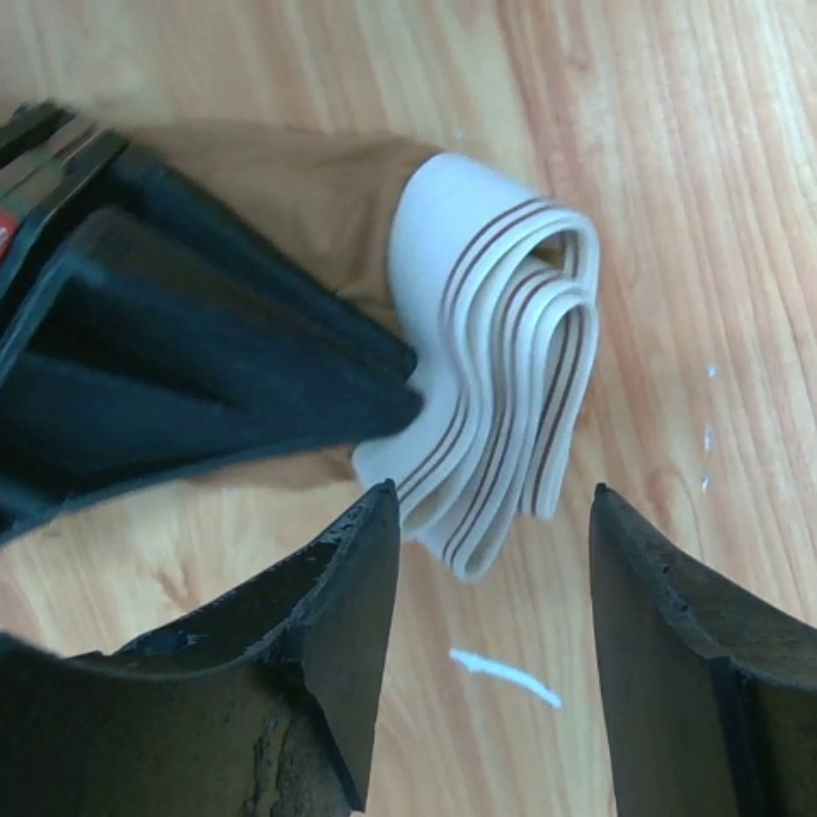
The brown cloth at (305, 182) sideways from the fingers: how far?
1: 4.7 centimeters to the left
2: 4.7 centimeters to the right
1
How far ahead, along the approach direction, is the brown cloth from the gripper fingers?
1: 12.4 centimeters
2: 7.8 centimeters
2
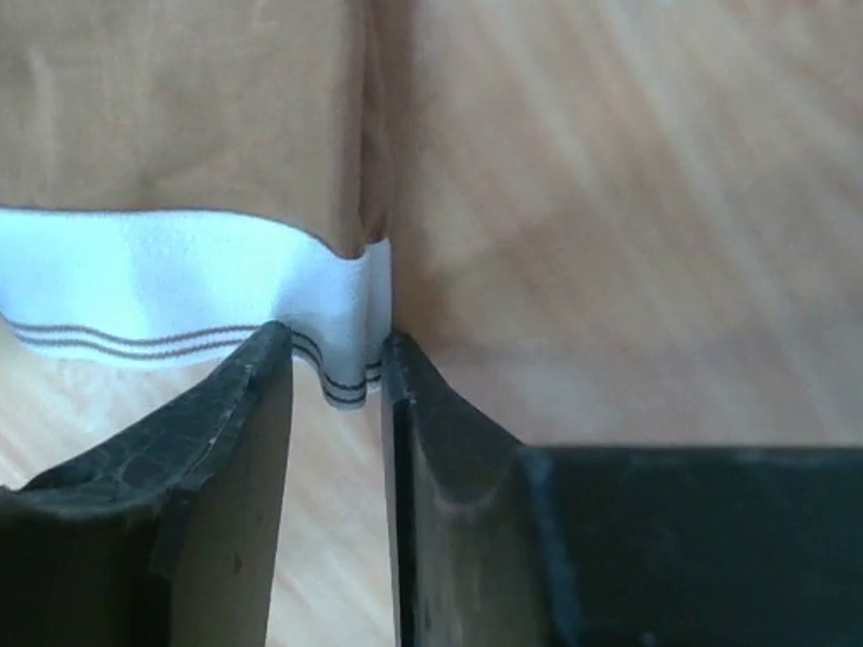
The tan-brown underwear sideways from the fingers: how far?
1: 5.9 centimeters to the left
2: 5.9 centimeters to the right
1
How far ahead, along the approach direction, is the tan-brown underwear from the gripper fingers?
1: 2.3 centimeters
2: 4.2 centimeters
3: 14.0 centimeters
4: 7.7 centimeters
2
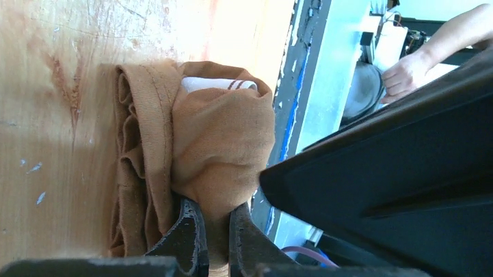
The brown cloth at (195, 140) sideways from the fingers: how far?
0.9 centimeters to the left
